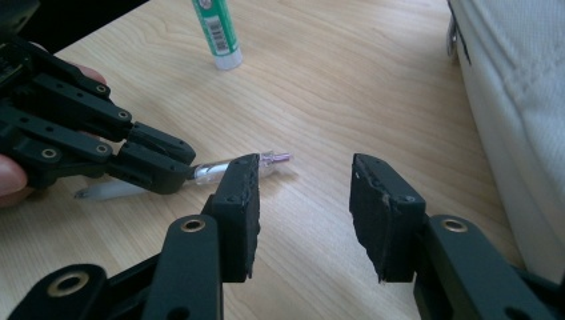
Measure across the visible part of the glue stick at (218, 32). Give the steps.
Actual size ≈ 2.4 cm
Edge pixels: (206, 36), (234, 27)
Apparent size = √((234 − 206)² + (36 − 27)²) = 29 px
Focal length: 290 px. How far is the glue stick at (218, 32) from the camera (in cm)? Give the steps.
Distance = focal length × actual size / apparent size = 290 × 2.4 / 29 = 24.0 cm
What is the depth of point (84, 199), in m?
0.197
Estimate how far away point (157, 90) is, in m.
0.258
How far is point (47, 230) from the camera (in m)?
0.189
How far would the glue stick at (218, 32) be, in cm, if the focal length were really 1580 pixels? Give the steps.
Distance = focal length × actual size / apparent size = 1580 × 2.4 / 29 = 130.8 cm
